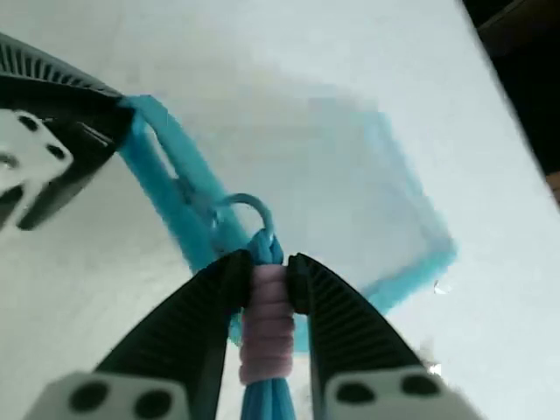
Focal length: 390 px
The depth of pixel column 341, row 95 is 33 centimeters.
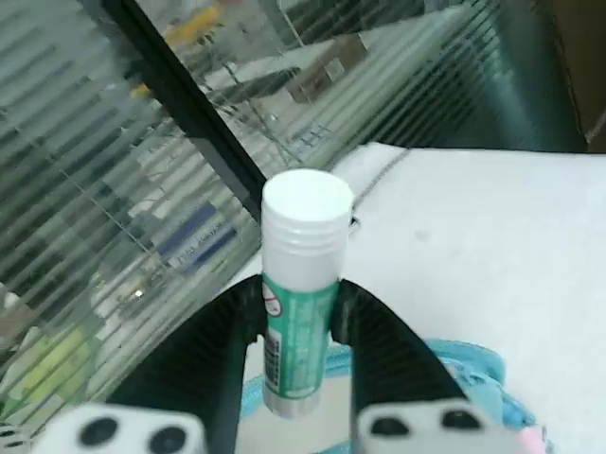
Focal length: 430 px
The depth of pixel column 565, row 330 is 34 centimeters.
